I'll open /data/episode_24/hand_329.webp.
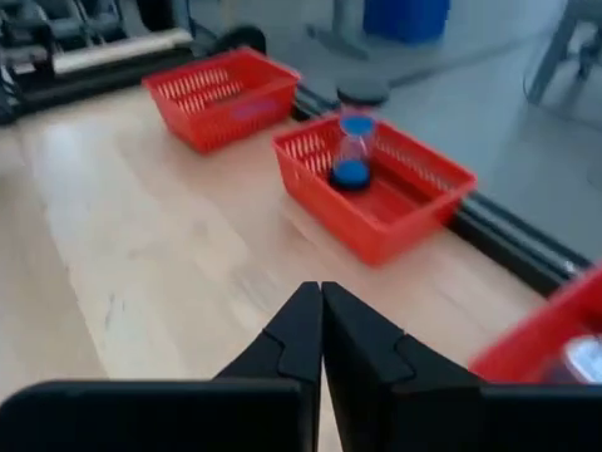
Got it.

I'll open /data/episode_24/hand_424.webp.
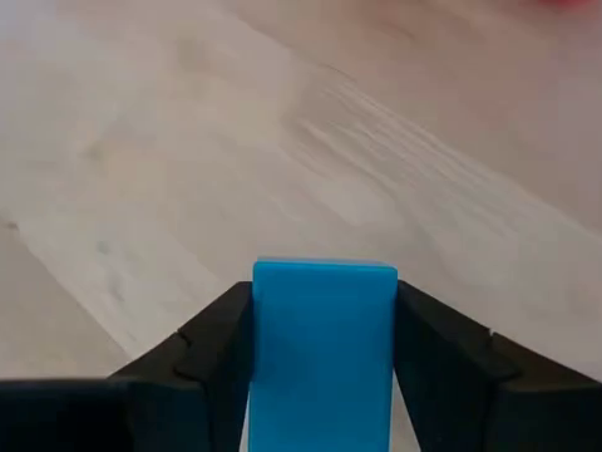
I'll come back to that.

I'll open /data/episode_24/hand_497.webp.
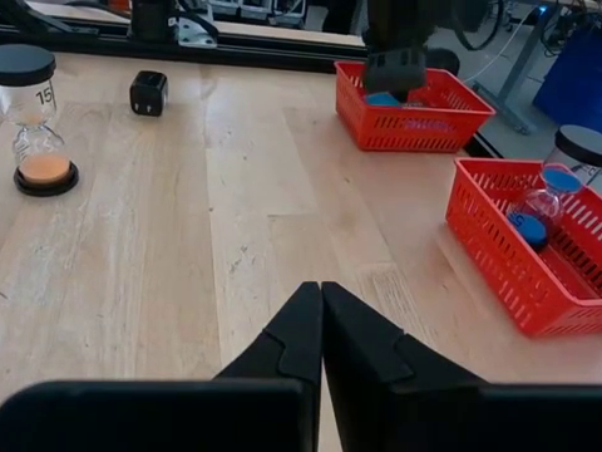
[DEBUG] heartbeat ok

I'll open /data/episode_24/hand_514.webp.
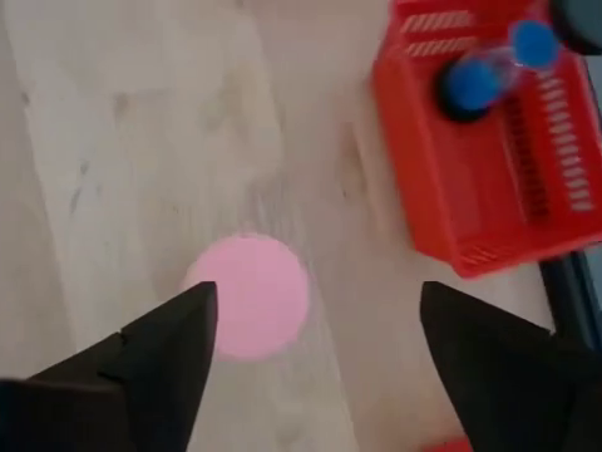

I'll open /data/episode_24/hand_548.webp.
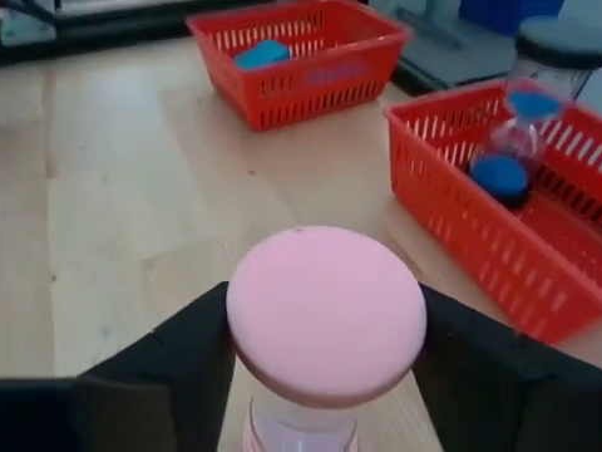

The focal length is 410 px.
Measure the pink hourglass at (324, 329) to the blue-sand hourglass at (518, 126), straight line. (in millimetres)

210 mm

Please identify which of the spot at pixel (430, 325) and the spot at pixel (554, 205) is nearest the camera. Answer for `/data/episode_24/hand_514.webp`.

The spot at pixel (430, 325)

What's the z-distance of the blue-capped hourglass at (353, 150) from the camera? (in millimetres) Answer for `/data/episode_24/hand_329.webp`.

387 mm

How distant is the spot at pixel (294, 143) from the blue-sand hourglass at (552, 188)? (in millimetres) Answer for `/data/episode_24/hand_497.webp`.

235 mm

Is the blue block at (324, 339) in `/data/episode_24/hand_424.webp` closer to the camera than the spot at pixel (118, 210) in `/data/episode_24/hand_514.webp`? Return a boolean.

True

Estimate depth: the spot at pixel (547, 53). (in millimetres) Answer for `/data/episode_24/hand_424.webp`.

152 mm

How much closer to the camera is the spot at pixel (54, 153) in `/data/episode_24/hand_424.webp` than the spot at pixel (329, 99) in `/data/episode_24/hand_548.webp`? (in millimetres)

144 mm

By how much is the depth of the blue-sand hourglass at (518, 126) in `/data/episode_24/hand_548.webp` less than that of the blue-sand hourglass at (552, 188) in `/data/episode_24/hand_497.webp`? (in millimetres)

96 mm

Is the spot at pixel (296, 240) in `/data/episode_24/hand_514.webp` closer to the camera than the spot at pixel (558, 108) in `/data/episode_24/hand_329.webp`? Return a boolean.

True

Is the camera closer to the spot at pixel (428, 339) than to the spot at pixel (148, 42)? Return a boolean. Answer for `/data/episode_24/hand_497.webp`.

True

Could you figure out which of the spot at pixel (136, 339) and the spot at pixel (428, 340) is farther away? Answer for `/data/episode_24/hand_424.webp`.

The spot at pixel (136, 339)

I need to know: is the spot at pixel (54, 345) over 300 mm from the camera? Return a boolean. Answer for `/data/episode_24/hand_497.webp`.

False

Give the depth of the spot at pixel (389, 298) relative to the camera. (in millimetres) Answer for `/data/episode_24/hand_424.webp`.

96 mm

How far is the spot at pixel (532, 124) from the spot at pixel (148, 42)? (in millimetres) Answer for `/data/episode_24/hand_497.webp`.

2824 mm

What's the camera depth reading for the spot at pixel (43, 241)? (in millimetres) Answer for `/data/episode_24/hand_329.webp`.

346 mm

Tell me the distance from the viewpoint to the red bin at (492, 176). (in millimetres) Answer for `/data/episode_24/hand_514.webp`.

279 mm

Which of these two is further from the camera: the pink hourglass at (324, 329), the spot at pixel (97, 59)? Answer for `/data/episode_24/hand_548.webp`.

The spot at pixel (97, 59)

